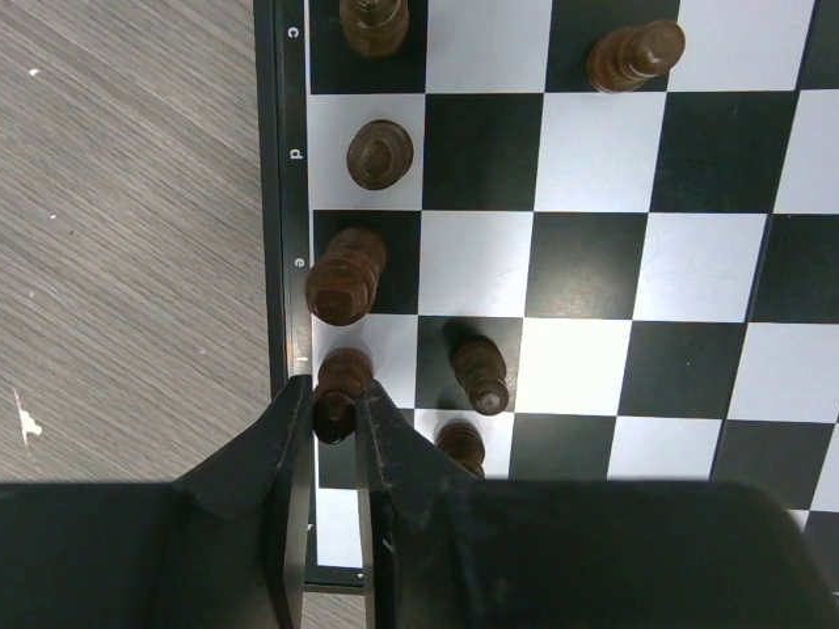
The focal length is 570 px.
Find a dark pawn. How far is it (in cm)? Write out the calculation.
Position in the image: (637, 53)
Opposite edges: (589, 77), (681, 31)
Apparent size = √((681 − 589)² + (77 − 31)²) = 103 px
Actual size ≈ 2.4 cm
Distance from the camera = focal length × actual size ÷ apparent size = 570 × 2.4 ÷ 103 = 13.3 cm
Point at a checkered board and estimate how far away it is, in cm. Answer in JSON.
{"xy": [653, 232], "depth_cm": 15.9}
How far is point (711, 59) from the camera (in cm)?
14.4
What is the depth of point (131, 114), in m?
0.179
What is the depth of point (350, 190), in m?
0.163
